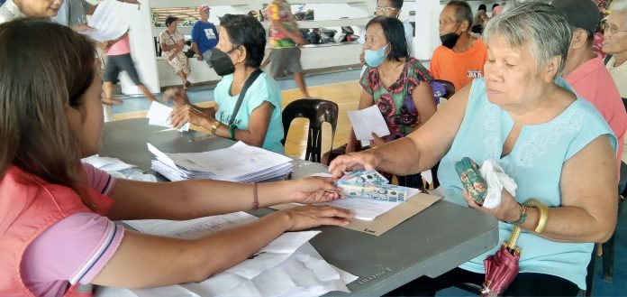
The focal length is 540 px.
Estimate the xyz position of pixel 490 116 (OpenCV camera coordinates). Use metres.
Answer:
(0.58, -0.11, 1.78)

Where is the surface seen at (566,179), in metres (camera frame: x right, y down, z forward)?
(0.73, 0.09, 1.58)

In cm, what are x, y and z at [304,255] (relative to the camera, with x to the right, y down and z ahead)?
(-2, 22, 114)

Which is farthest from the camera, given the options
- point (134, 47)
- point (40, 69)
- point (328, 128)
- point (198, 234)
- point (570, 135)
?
point (134, 47)

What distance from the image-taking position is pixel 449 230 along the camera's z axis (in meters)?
1.30

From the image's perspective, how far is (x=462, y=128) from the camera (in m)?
1.85

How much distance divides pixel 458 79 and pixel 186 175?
2854 mm

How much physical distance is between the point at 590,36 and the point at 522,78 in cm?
109

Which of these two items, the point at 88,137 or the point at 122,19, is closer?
the point at 88,137

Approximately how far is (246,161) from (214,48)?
1266 mm

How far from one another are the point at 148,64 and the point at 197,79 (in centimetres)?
106

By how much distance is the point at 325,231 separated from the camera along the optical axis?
1.31 m

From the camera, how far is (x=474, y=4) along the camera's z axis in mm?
14625

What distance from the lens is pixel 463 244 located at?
1.23 metres

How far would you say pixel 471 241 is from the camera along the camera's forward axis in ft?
4.09

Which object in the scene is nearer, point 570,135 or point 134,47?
point 570,135

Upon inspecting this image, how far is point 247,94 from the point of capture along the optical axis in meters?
2.70

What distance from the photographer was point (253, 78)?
2.71 metres

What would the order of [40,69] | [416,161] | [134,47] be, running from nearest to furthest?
[40,69], [416,161], [134,47]

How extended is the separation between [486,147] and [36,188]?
1339 millimetres

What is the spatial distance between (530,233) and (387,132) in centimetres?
137

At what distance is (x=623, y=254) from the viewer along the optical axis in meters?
3.00

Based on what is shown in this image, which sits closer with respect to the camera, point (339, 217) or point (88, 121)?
point (88, 121)
